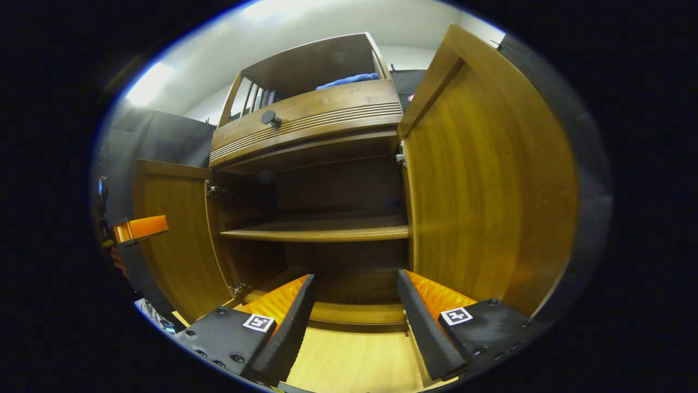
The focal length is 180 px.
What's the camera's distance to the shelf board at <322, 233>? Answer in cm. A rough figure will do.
39 centimeters.
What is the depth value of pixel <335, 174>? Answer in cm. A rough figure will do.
71 centimeters.
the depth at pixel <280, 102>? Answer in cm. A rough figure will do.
37 centimeters.
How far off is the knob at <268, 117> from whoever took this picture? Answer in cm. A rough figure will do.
33 centimeters.
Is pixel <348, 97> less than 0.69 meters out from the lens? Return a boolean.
True
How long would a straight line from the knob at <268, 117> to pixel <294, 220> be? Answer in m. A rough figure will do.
0.47 meters.
